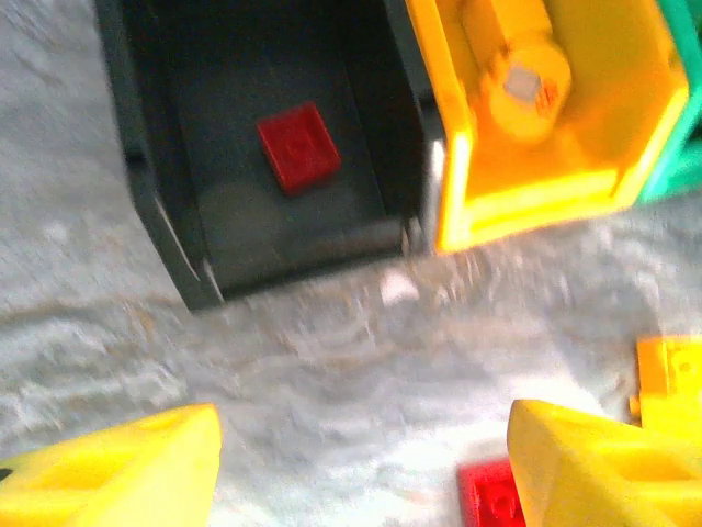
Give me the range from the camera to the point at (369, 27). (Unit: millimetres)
Around 200 millimetres.

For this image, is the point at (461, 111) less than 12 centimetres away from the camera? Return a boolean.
false

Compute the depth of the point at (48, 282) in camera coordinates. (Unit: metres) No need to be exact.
Depth: 0.21 metres.

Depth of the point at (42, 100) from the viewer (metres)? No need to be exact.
It's about 0.22 metres away.

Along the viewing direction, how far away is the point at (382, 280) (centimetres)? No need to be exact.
I'd say 24 centimetres.

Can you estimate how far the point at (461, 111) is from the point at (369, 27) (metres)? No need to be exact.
Approximately 0.07 metres.

